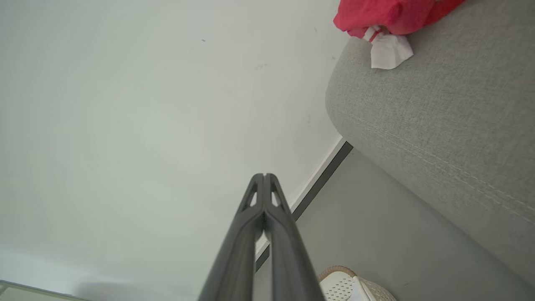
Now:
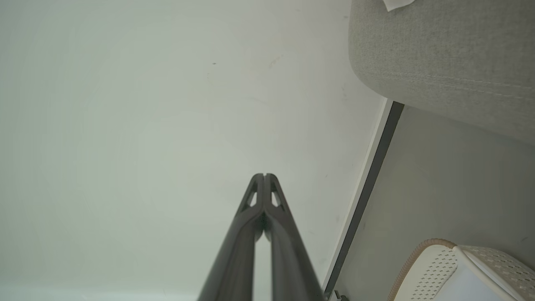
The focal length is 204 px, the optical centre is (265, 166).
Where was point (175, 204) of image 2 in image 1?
[101, 165]
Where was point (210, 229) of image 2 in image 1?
[132, 205]
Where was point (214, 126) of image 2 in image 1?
[179, 100]
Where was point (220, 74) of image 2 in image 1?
[205, 53]
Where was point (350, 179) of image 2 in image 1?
[288, 197]
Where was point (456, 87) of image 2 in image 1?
[398, 146]
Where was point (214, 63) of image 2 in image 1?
[203, 40]
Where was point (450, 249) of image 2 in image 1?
[350, 278]
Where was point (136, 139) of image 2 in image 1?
[83, 79]
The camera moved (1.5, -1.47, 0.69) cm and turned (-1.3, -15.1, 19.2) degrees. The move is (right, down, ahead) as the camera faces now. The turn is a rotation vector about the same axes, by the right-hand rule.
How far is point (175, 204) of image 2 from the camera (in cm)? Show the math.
Same point in image 1: (101, 165)
Lens distortion: small
Without the rotation = (101, 165) rotated by (1.3, 15.1, -19.2) degrees = (181, 199)
Shift in x = 181 - 175 = 6 px, too small to triangulate
Depth by eye: about 74.6 cm
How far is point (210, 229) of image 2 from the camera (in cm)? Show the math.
Same point in image 1: (132, 205)
Lens distortion: small
Without the rotation = (132, 205) rotated by (1.3, 15.1, -19.2) degrees = (215, 225)
Shift in x = 215 - 210 = 5 px, too small to triangulate
Depth by eye: about 80.0 cm
